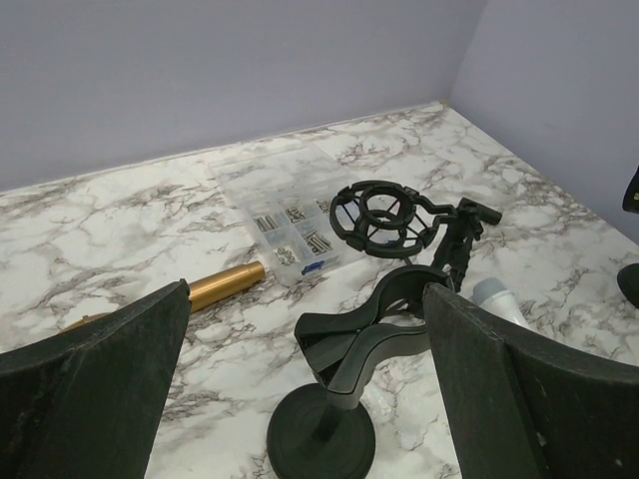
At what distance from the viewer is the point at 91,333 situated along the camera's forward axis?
0.313 feet

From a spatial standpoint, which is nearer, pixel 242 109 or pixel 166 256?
pixel 166 256

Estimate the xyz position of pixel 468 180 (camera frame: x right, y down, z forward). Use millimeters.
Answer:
(280, -123, 745)

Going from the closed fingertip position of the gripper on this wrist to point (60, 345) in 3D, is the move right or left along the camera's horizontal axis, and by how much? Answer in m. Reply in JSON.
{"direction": "left", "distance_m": 0.053}

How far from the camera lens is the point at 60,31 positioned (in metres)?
0.468

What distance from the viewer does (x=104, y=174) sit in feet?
1.990

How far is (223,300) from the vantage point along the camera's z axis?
1.598 feet

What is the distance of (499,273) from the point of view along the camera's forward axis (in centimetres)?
59.1

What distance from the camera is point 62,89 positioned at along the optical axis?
0.511 metres

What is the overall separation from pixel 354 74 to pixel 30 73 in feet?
1.724

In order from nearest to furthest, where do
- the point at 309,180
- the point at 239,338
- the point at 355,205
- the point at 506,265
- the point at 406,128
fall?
the point at 355,205 → the point at 239,338 → the point at 506,265 → the point at 309,180 → the point at 406,128

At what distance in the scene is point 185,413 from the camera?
15.46 inches

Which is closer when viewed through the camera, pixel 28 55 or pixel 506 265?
pixel 28 55

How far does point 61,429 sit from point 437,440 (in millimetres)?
414

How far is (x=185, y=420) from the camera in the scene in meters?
0.389

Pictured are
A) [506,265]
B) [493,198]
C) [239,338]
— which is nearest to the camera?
[239,338]

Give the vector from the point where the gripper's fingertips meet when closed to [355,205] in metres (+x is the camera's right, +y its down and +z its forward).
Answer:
(0.039, -0.057, 0.229)

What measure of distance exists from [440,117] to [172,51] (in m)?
0.598

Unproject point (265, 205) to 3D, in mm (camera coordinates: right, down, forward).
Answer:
(-89, -61, 608)

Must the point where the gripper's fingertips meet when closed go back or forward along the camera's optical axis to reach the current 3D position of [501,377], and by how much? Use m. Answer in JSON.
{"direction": "back", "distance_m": 0.064}

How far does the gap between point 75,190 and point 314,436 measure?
0.489m

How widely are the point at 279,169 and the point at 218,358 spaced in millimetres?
357

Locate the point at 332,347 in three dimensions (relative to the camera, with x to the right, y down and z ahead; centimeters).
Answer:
(0.6, 5.8, 21.8)

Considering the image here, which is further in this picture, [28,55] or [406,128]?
[406,128]

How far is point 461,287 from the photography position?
22.01 inches

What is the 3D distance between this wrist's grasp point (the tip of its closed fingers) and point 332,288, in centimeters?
37.8

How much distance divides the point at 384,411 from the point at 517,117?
718 mm
